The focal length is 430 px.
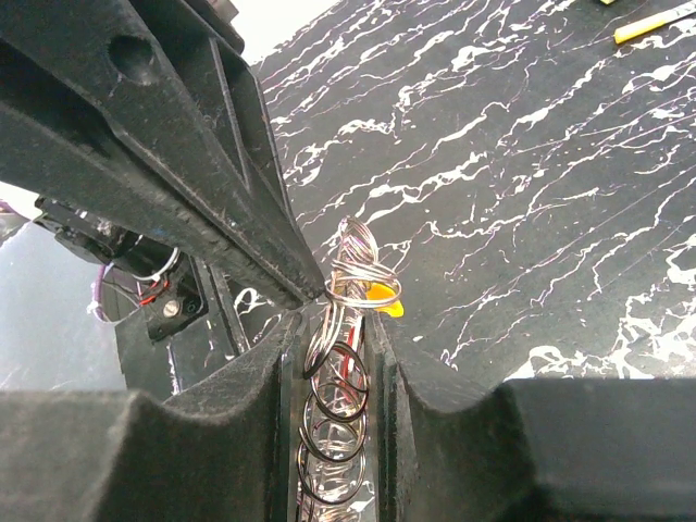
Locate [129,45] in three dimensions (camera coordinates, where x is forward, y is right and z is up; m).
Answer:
(0.079, -0.041, 0.041)

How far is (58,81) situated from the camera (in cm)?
8.0

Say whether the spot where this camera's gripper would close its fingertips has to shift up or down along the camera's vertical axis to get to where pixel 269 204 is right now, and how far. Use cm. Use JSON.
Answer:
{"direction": "up", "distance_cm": 3.4}

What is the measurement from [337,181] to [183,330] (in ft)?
0.73

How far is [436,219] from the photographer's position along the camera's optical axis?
0.39 m

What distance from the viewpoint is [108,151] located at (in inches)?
3.55

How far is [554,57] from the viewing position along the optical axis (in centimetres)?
42.7

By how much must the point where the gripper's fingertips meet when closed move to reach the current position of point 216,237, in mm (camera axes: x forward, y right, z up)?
(-40, -26, 24)

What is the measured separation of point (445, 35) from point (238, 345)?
0.42m

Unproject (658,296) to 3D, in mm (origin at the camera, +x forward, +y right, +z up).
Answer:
(293, 215, -22)

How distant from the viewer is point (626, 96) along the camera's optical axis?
37.6cm

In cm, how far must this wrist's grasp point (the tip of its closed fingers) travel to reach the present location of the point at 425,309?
21.5

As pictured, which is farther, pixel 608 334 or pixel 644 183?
pixel 644 183

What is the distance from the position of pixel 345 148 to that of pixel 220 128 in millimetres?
370

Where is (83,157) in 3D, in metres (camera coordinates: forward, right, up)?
(0.088, -0.055, 0.022)

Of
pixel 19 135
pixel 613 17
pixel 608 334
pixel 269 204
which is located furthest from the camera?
pixel 613 17

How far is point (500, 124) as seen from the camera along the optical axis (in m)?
0.41

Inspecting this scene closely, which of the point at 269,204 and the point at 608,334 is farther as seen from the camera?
the point at 608,334

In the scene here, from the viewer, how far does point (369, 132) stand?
472 mm

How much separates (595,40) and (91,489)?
0.53 m

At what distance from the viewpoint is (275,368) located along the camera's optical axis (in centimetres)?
9.4

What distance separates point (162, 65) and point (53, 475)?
3.05 inches

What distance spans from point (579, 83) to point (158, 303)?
0.48 m

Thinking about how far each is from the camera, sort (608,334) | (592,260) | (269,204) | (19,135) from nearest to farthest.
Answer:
(19,135) < (269,204) < (608,334) < (592,260)

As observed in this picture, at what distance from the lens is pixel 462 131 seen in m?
0.42

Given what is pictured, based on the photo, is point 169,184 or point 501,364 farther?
point 501,364

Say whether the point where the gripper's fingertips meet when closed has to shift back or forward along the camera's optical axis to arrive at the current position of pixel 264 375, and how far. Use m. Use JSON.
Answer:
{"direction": "back", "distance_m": 0.061}
